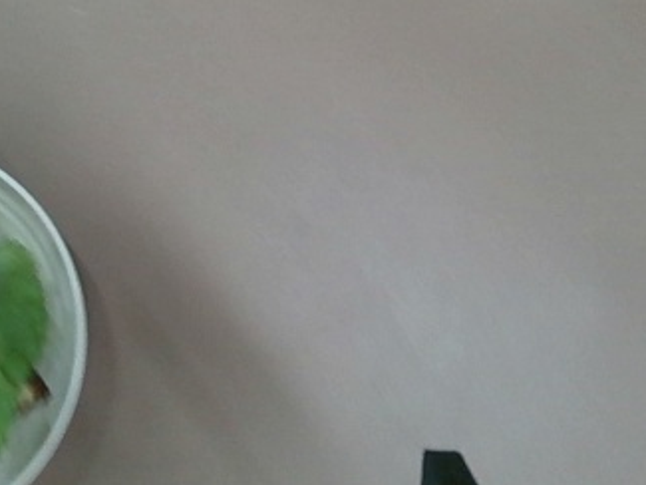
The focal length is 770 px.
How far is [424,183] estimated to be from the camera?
0.41 metres

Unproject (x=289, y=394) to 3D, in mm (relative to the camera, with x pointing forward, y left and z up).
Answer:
(397, 18, -77)

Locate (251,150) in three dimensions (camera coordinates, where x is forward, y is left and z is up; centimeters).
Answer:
(40.1, 3.8, 4.9)

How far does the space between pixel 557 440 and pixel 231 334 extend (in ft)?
0.57

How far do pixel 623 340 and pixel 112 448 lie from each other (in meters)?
0.27

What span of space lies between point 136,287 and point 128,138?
0.08m

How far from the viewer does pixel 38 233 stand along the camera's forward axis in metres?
0.38

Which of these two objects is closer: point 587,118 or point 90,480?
point 90,480

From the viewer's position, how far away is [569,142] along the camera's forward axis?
413 mm

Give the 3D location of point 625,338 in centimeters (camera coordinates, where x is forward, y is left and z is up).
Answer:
(41.0, -15.3, -4.8)

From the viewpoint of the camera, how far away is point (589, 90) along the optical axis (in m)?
0.41

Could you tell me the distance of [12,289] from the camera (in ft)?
1.16

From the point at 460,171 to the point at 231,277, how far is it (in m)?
0.13

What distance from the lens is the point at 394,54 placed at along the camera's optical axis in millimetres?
408

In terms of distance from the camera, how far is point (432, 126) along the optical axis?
0.41 meters

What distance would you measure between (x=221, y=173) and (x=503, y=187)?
147 millimetres

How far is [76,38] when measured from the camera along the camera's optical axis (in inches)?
15.62

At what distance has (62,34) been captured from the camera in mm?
396

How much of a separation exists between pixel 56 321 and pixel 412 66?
225 mm
